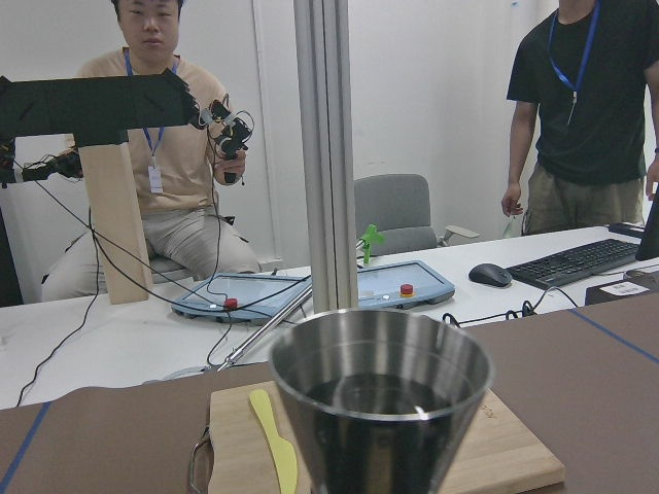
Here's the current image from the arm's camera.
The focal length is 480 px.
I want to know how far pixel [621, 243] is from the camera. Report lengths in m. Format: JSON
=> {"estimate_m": 1.377}
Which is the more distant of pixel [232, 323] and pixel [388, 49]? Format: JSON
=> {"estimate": "pixel [388, 49]"}
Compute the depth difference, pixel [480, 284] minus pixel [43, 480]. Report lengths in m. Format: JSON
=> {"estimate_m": 0.695}
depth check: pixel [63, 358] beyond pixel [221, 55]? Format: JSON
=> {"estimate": false}
